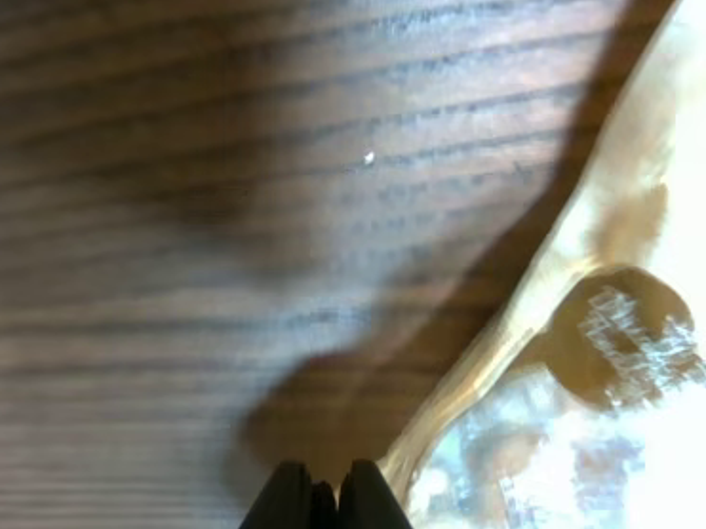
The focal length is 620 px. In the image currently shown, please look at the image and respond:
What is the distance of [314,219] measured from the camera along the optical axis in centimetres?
11.3

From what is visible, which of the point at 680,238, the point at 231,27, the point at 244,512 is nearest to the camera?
the point at 231,27

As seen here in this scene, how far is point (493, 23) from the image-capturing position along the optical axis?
0.103 m

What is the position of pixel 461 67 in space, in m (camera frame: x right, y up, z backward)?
(0.018, 0.033, -0.105)

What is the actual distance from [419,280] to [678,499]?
88 mm

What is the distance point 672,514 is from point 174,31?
15.4 centimetres

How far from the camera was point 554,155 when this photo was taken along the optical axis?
0.372 ft

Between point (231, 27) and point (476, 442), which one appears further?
point (476, 442)

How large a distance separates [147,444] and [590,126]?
109mm

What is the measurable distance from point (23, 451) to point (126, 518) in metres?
0.028

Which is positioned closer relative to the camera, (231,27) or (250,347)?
(231,27)

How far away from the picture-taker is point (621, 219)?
11.8cm

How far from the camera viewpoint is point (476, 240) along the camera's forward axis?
4.68 inches

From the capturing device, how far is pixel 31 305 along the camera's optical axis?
0.114m

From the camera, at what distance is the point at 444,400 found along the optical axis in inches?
5.21

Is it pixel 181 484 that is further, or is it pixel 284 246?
pixel 181 484

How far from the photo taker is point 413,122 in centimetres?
10.8

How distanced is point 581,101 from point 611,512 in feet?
0.324

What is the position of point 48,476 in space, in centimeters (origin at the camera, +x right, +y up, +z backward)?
(-6.8, -4.7, -13.2)

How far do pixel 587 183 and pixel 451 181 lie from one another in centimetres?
2.5

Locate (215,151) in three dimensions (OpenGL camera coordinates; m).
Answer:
(-0.024, 0.020, -0.106)

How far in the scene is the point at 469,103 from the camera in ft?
0.353

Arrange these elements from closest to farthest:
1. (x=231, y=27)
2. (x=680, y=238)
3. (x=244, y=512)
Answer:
(x=231, y=27) < (x=680, y=238) < (x=244, y=512)
